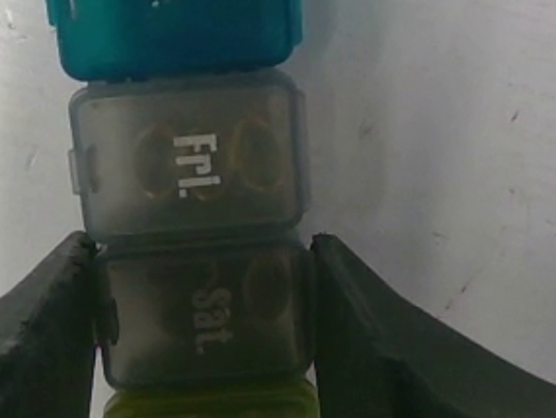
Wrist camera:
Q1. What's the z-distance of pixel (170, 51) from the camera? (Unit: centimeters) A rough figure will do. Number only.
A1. 12

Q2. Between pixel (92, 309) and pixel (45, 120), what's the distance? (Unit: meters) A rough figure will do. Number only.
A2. 0.04

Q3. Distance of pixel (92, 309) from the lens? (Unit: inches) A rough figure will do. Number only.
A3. 5

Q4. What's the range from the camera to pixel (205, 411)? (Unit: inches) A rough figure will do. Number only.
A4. 6

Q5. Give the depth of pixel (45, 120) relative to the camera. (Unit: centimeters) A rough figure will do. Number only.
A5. 15

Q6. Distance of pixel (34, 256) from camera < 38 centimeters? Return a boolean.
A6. True

